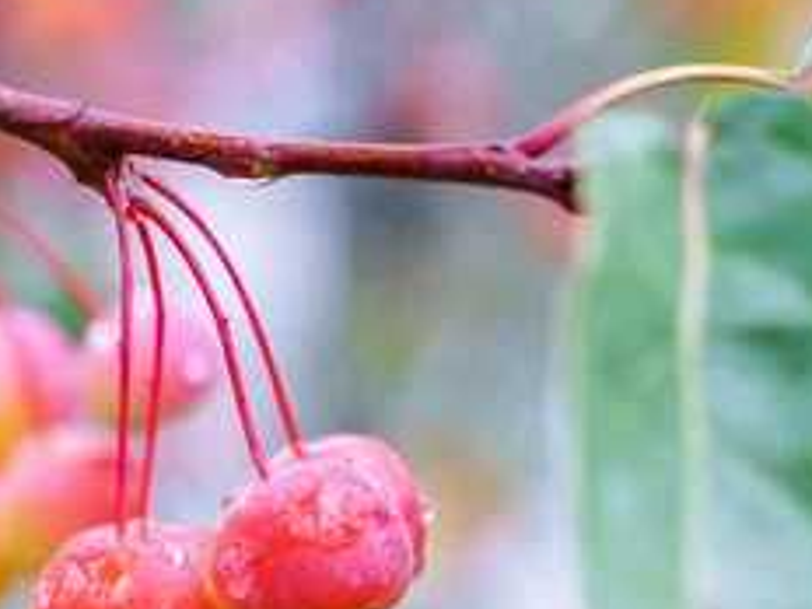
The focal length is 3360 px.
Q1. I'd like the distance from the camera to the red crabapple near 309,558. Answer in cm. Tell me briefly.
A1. The depth is 23.2 centimeters.

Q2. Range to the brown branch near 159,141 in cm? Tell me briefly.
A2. 22.6 centimeters from the camera.

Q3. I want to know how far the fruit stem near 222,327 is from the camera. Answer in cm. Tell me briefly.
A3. The depth is 23.5 centimeters.

